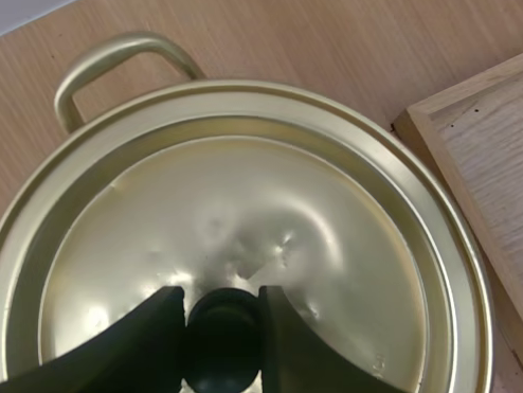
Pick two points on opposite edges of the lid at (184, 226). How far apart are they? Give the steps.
Real span ≈ 16.1 cm
Opposite edges: (12, 206), (478, 262)
Span in the image = √((478 - 12)² + (262 - 206)²) = 469 px
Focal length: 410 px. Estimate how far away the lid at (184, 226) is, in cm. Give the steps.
Depth = focal length · real span / span in the image = 410 · 16.1 / 469 = 14.1 cm
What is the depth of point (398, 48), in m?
0.23
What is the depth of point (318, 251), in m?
0.14
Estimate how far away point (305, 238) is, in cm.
14.3
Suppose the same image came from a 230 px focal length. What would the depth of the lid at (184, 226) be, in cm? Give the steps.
Depth = focal length · real span / span in the image = 230 · 16.1 / 469 = 7.9 cm
